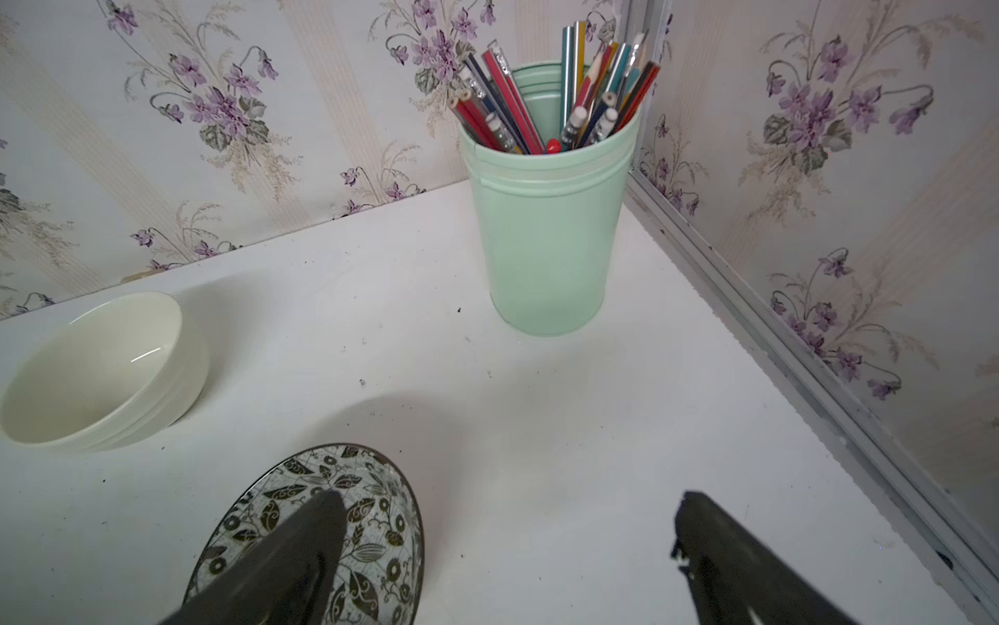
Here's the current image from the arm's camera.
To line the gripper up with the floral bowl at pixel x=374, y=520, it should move eight centimetres left and twelve centimetres down.
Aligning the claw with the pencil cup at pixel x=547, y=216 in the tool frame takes two centimetres right and four centimetres up.
